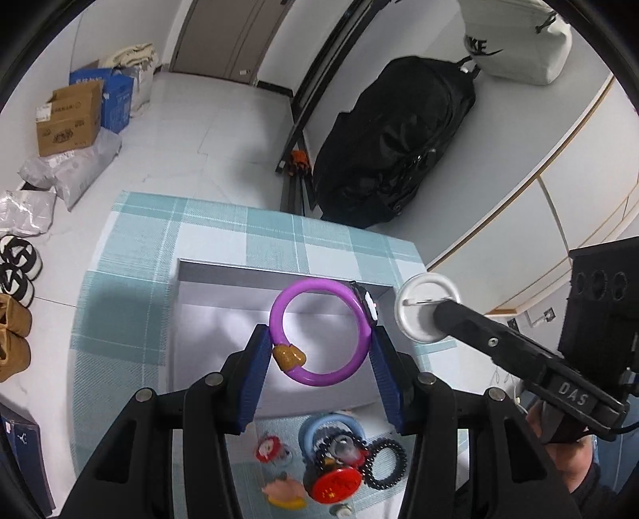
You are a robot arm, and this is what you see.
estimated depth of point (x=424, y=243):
48.6 centimetres
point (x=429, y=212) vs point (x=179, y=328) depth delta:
30.6 centimetres
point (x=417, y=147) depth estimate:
37.7 centimetres
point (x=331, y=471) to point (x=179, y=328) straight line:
16.1 centimetres
